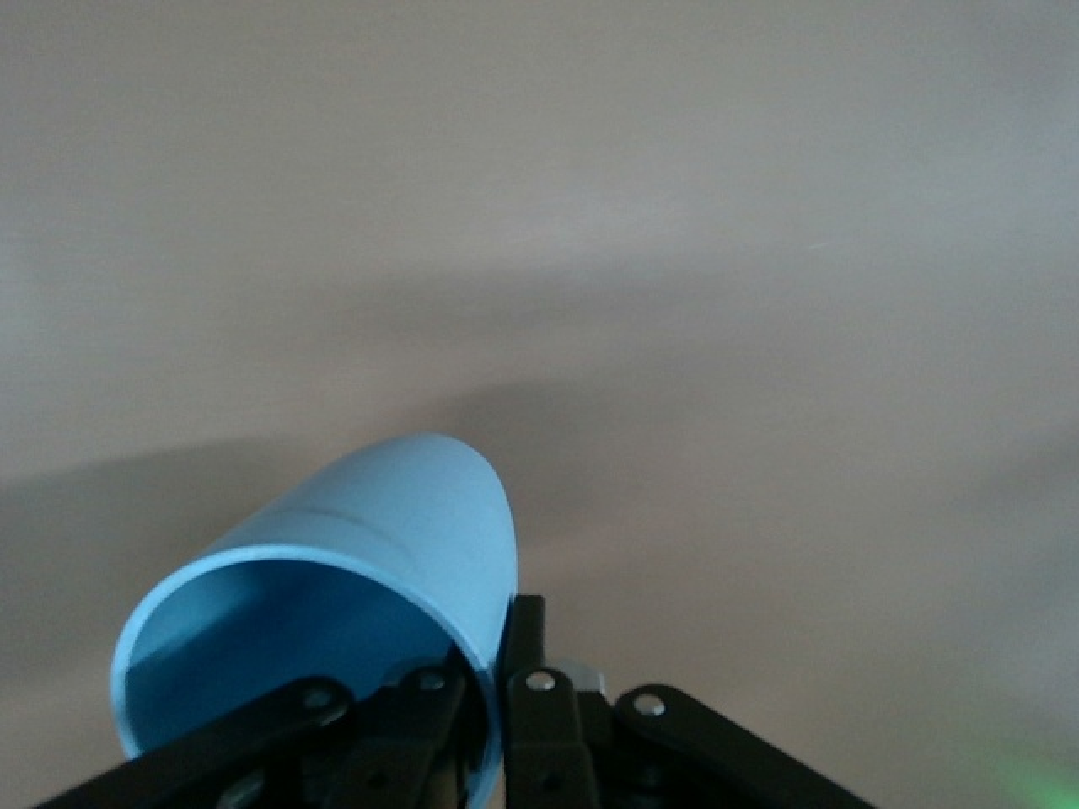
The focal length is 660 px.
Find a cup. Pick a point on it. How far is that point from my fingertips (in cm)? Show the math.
Where the fingertips would meet: pixel (503, 658), depth ≈ 16.4 cm
Cup: pixel (338, 626), depth ≈ 19.0 cm
Forward = object depth − fingertip depth = 19.0 − 16.4 = 2.6 cm
Right of the fingertips ≈ -5.0 cm
Down from the fingertips ≈ 0.0 cm
Distance = √(forward² + right² + down²) = √(2.6² + (-5.0)² + 0.0²) = 5.6 cm
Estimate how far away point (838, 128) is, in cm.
39.3
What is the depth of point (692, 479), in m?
0.384
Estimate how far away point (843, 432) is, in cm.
43.4
